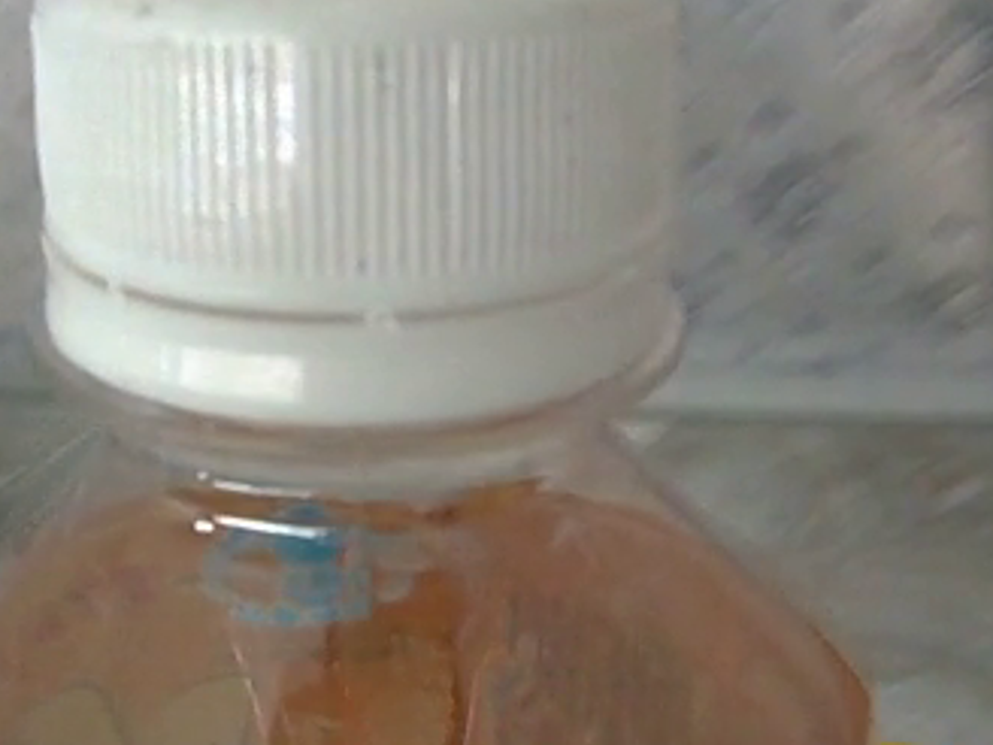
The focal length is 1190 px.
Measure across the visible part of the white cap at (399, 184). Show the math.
Actual size ≈ 4.3 cm
Opposite edges: (43, 184), (670, 184)
Size in the image = 670 - 43 = 627 px
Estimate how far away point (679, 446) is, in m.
0.527
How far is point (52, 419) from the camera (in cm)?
69.7
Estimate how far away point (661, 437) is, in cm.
53.3
